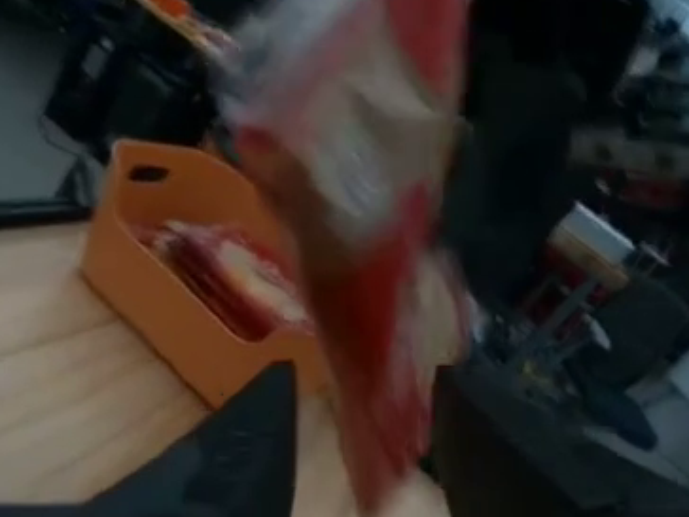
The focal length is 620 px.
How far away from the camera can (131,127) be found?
2830 mm

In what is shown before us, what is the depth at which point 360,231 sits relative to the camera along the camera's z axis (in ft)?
0.361

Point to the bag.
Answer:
(371, 188)

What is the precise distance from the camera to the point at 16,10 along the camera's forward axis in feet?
11.977

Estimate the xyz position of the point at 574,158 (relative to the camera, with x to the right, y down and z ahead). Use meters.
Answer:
(0.086, -0.037, 0.235)

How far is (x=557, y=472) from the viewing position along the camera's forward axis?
0.066 m

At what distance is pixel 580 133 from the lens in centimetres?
23.7

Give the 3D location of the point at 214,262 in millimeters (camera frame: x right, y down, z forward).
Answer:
(-116, 4, 544)

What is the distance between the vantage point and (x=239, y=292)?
52.8cm

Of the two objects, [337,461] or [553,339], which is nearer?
[337,461]

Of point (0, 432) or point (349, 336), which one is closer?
point (349, 336)

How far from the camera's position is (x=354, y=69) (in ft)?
0.345

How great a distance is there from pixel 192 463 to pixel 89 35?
3181mm

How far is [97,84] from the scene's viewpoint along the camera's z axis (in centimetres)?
280.4

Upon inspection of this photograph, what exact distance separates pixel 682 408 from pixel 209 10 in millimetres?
4495

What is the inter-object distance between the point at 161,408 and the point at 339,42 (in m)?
0.422

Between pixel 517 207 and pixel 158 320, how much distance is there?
364 millimetres
